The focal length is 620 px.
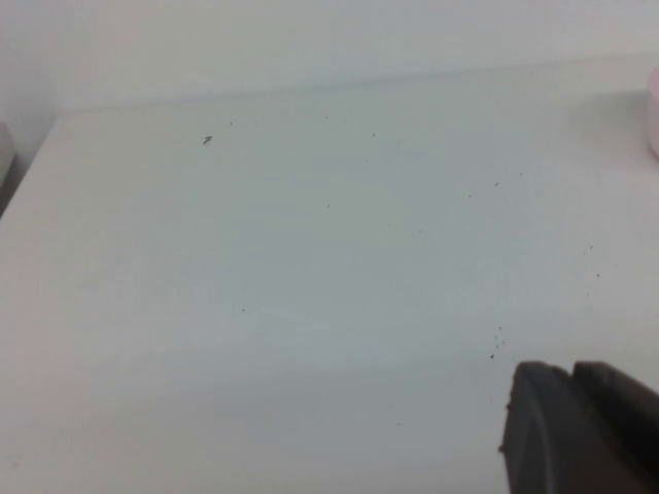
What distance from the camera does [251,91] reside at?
1.917ft

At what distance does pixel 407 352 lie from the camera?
328 mm

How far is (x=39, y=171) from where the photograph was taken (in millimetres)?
499

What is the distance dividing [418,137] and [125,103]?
0.902 feet

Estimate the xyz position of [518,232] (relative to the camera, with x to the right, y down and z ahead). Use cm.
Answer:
(12.4, -1.9, 40.4)

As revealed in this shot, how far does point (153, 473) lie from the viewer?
0.919ft

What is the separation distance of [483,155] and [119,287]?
28.3cm

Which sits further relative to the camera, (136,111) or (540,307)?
(136,111)

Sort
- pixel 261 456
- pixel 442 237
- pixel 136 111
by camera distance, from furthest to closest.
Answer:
pixel 136 111 → pixel 442 237 → pixel 261 456

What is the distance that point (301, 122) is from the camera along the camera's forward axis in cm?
54.1

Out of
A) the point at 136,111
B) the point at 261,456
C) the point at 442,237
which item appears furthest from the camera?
the point at 136,111

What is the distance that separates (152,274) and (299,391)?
0.445ft

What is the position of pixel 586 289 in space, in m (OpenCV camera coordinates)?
(0.148, 0.016, 0.358)

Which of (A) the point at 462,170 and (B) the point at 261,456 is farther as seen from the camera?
(A) the point at 462,170

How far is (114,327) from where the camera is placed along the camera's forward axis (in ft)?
1.17

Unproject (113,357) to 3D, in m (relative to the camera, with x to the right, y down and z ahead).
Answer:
(-0.114, 0.052, 0.337)

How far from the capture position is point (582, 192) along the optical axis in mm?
435

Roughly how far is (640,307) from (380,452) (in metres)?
0.17

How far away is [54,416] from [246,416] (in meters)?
0.10

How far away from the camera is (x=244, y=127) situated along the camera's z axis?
0.54 meters

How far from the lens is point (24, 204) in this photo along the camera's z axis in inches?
18.20

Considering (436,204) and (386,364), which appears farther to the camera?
(436,204)

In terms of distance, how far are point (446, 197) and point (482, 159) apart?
60 mm
